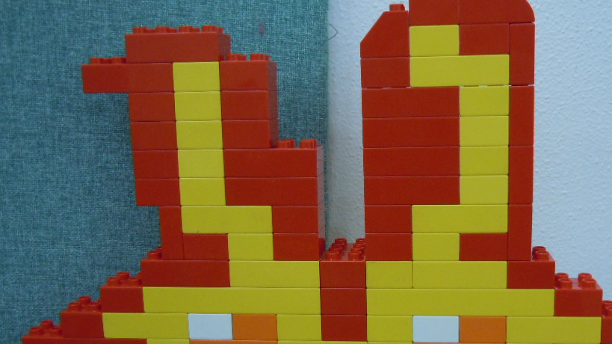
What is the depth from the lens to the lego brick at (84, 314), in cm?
56.1
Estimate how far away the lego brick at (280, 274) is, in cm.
54.2
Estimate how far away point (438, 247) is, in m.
0.52
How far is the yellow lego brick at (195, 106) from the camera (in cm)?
52.2
